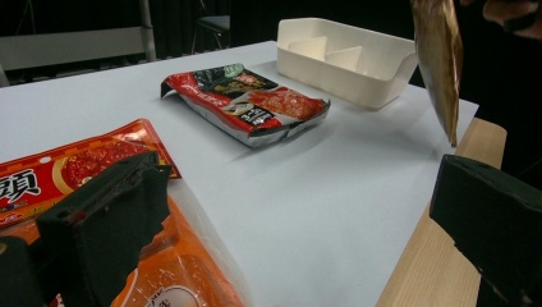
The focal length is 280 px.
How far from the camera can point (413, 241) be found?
247 millimetres

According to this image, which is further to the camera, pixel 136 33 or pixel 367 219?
pixel 136 33

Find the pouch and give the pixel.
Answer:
[440,58]

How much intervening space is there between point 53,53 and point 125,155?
1.601 metres

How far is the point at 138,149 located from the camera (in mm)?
268

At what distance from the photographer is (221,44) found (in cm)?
235.3

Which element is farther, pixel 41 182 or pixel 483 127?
pixel 483 127

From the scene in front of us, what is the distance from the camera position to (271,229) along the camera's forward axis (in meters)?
0.224

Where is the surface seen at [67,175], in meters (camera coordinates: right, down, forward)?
(-0.172, 0.018, 0.232)

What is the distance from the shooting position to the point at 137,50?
1737 millimetres

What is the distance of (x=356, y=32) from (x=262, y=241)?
0.465 meters

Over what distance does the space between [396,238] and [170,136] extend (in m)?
0.255

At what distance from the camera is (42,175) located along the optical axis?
22.8 cm

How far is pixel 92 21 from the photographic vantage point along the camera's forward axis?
169.4 centimetres

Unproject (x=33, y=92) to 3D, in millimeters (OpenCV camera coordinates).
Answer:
(-317, -82, 368)

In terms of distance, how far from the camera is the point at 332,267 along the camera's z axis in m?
0.201

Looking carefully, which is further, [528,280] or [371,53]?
[371,53]

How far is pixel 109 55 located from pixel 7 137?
160.4cm
